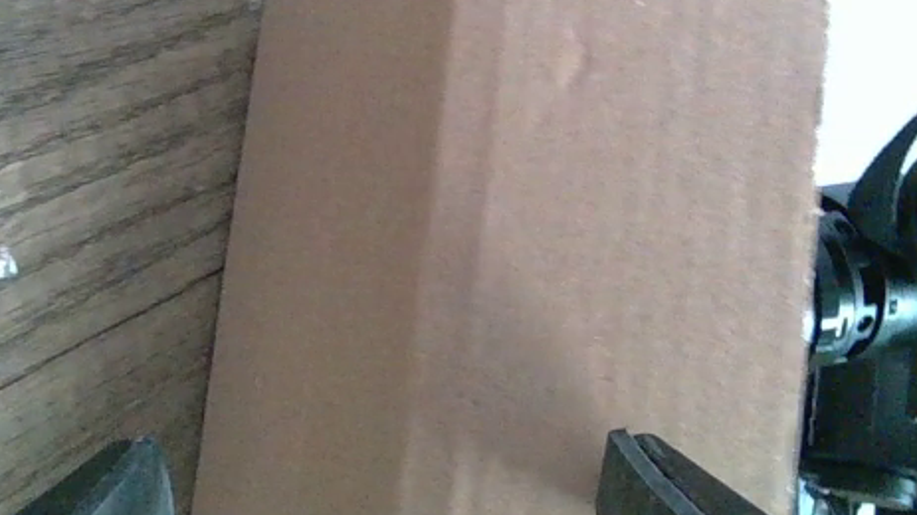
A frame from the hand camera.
<question>Up or down, and how much, to bring the fingers in line with the cardboard box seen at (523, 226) in the wrist camera picture? Tell me briefly.</question>
<answer>0.8 inches up in the tool frame.</answer>
<question>How far should the hand move laterally to line up with the cardboard box? Tell me briefly.</question>
<answer>Maybe 0.8 inches to the right.</answer>
<question>Distance the end effector must still advance to come level with the cardboard box? Answer in a sentence.</question>
<answer>It's 1.1 inches.</answer>
